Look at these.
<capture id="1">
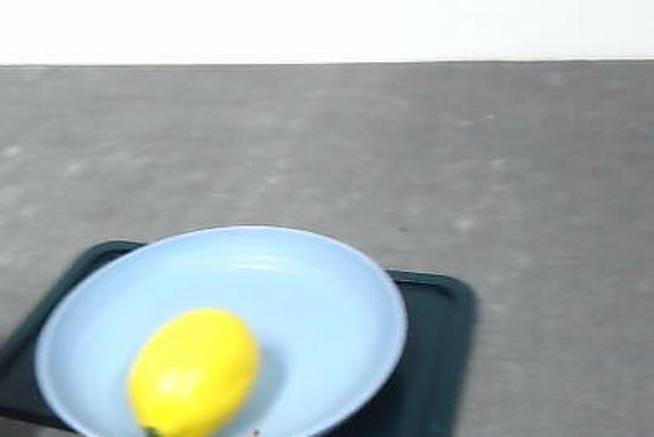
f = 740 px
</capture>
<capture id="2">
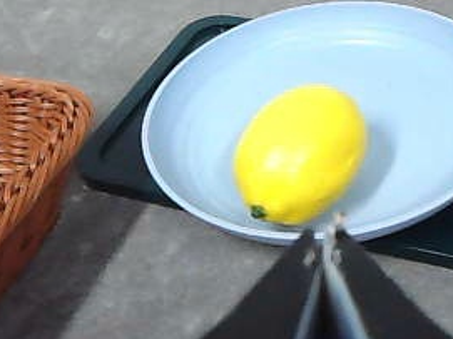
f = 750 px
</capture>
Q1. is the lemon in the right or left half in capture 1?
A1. left

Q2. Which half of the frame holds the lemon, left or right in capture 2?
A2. right

